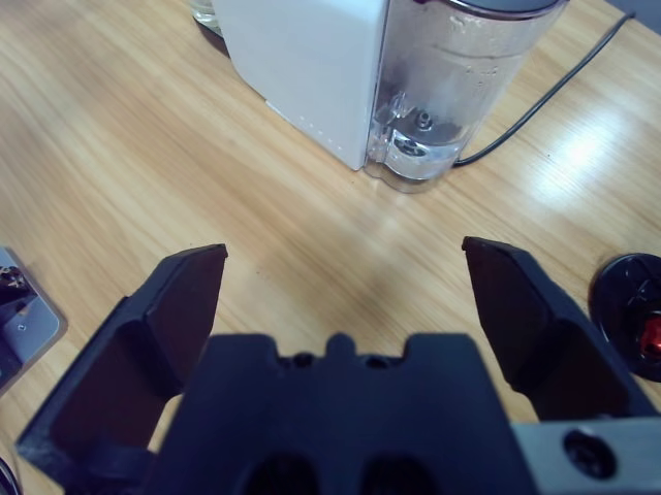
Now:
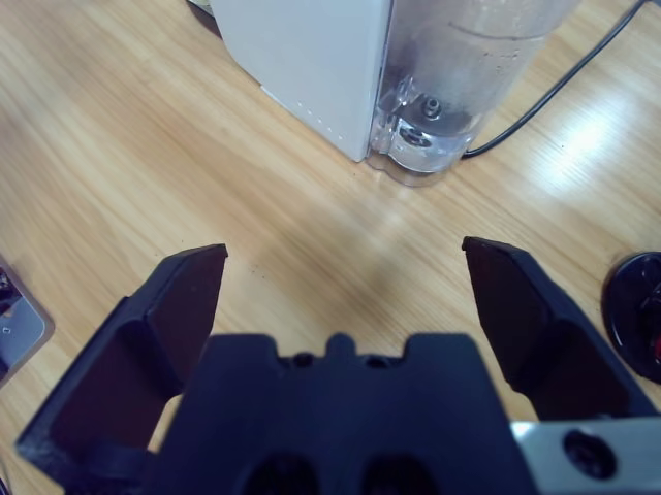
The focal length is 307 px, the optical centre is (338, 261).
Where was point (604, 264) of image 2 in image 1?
[591, 265]
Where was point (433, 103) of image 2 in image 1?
[425, 116]
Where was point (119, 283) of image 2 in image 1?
[130, 283]
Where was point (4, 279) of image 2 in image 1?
[21, 279]
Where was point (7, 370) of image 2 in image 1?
[21, 366]
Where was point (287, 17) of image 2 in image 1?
[291, 39]
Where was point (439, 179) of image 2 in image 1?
[432, 187]
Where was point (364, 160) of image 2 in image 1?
[362, 168]
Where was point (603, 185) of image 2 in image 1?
[588, 191]
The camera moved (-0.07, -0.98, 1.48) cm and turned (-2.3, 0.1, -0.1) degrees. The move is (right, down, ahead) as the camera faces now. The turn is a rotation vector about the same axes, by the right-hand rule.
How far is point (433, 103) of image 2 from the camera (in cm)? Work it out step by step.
In image 1: (425, 116)
Lens distortion: small
With the camera's turn undone = (425, 116) rotated by (2.3, -0.1, 0.1) degrees = (426, 101)
Parallax in x = 426 − 433 = -7 px, too small to triangulate
Depth ≈ 18.2 cm
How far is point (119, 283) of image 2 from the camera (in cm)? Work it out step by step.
In image 1: (130, 283)
Lens distortion: small
With the camera's turn undone = (130, 283) rotated by (2.3, -0.1, 0.1) degrees = (130, 270)
Parallax in y = 270 − 283 = -13 px
Pixels from centre = 270 − 261 = 9 px
Depth = (focal length × move down − pixels from centre × move ahead) / parallax = (307 × (-0.98) − 9 × 1.48) / (-13) = (-300.86 − 13.32) / (-13) = -314.18 / (-13) = 24.2 cm
